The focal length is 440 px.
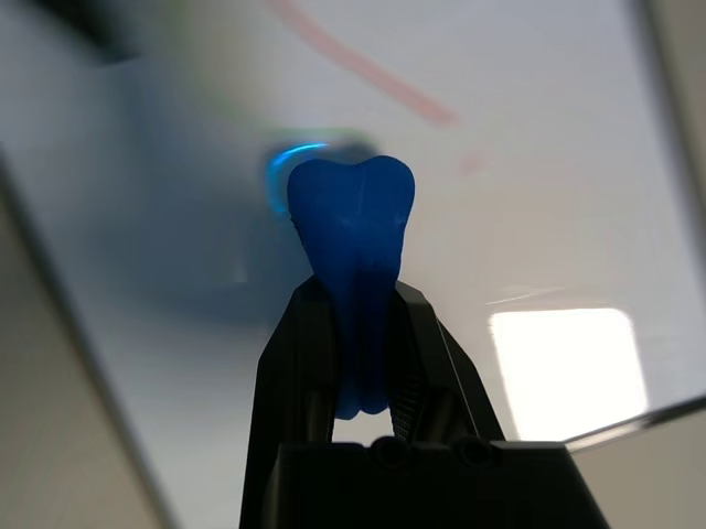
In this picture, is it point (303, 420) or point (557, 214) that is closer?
point (303, 420)

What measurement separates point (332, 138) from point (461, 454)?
0.379 feet

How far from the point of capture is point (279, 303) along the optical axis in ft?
0.542

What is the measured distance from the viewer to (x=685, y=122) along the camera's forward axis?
16.1cm

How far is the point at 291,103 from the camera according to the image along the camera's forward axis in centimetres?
14.9

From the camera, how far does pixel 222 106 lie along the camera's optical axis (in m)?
0.147

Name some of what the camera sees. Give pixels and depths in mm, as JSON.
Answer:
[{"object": "eraser", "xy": [353, 236], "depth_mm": 118}]

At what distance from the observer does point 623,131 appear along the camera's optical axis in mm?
161

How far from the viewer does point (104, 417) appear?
0.564 ft

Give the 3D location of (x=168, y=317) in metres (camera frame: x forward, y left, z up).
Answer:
(0.164, 0.068, -0.020)

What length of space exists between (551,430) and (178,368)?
158mm

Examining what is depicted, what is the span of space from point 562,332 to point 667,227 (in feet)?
0.192

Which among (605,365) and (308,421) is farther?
(605,365)

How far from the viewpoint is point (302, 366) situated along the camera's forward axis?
3.57 inches

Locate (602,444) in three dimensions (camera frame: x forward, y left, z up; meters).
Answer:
(0.188, -0.112, -0.079)

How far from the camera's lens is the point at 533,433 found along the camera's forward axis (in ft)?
0.607

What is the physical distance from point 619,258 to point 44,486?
252 mm
